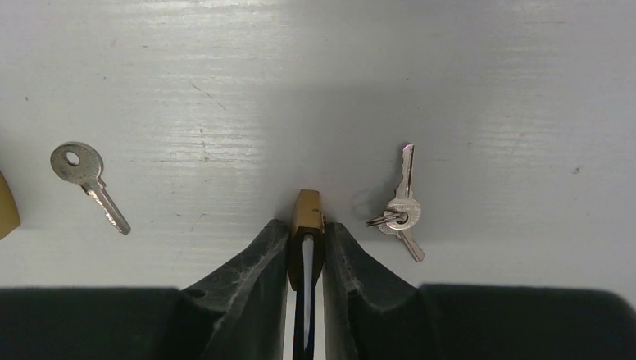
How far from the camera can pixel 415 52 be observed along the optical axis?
11.8cm

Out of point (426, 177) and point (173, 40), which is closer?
point (173, 40)

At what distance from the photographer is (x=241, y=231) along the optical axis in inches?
5.98

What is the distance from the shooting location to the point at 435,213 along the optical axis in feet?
0.48

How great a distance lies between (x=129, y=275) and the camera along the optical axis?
16.4cm

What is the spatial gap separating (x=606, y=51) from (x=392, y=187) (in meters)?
0.08

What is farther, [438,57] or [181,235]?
[181,235]

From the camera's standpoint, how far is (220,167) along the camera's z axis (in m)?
0.14

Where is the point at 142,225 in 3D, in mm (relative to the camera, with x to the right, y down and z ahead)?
(-76, 20, 151)

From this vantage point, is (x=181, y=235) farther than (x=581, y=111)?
Yes

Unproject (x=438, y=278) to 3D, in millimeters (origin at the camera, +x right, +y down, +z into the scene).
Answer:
(56, 46, 164)

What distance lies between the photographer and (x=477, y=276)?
0.16m

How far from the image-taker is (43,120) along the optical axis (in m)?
0.13

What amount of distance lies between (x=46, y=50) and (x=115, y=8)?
3.0cm

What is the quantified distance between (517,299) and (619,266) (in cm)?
17.6

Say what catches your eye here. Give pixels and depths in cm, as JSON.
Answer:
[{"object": "single key", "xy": [88, 185], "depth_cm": 14.1}, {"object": "padlock", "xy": [307, 222], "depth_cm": 12.3}]

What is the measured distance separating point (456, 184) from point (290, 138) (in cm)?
6.8

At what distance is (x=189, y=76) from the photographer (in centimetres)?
12.2
